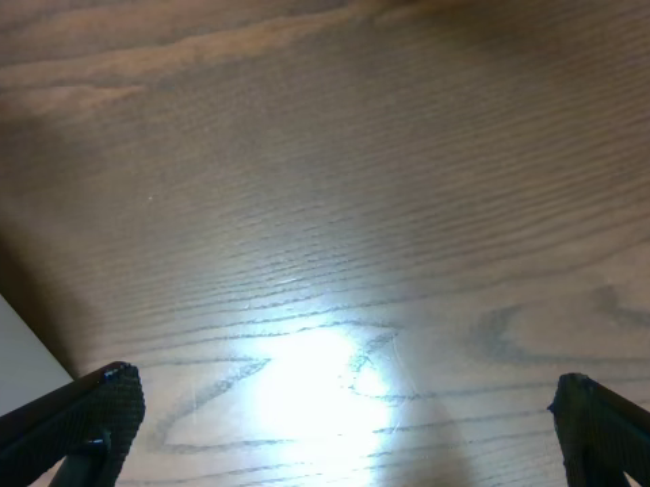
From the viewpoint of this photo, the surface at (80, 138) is 10.6 inches away.
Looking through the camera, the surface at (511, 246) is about 10.2 inches away.
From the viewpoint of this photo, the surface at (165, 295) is 11.2 inches away.
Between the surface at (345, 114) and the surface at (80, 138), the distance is 6.3 inches.
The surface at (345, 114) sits 9.9 inches from the camera.
